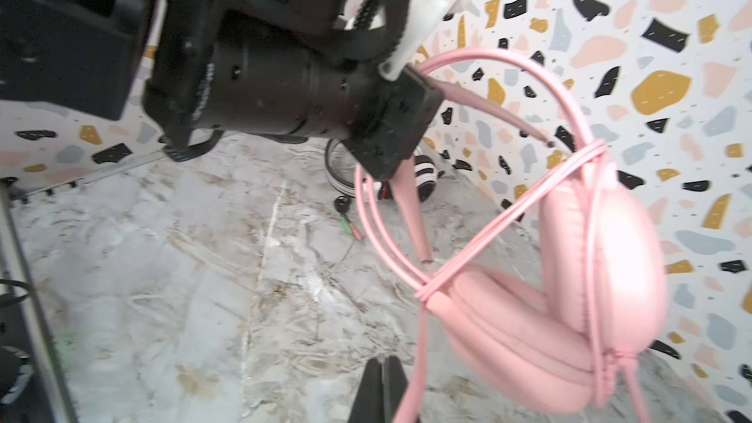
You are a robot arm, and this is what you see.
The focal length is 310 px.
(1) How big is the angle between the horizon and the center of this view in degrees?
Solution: 51 deg
